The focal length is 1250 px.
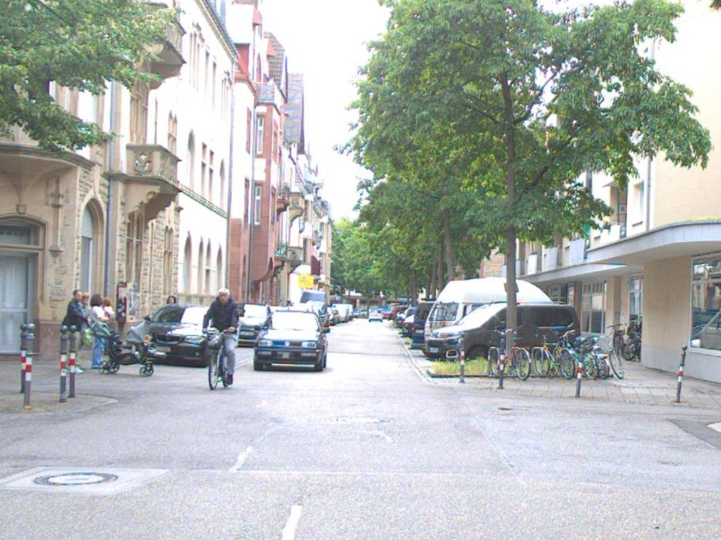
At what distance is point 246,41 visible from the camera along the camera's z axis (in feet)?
218

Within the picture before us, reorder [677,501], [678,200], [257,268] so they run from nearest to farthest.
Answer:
1. [677,501]
2. [678,200]
3. [257,268]

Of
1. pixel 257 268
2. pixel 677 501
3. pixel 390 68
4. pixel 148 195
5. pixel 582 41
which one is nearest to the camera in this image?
pixel 677 501

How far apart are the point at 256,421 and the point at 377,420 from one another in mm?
1525

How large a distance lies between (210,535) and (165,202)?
98.7 ft

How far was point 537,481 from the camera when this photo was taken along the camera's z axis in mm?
10785

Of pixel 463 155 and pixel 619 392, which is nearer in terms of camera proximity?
pixel 619 392

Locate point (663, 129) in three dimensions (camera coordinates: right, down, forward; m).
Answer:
(7.19, -3.22, 29.41)

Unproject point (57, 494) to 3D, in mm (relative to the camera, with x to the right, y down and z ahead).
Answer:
(-2356, 1692, 10223)

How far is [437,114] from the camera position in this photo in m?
29.8

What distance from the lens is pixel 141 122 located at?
37029 mm

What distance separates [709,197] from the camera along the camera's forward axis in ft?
136

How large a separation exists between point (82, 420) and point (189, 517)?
6922 millimetres

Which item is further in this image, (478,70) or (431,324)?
(431,324)

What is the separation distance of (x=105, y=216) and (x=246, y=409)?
56.4 ft

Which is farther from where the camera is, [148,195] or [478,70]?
[148,195]

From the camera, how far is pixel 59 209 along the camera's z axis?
1191 inches

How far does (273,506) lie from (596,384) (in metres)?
18.1

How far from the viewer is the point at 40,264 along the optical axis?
98.9 feet

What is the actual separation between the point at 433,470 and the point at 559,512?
2583mm

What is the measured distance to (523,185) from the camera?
31.8 metres

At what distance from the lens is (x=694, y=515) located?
30.3 ft

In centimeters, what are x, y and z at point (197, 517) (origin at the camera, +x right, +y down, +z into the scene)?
(-113, 166, 900)
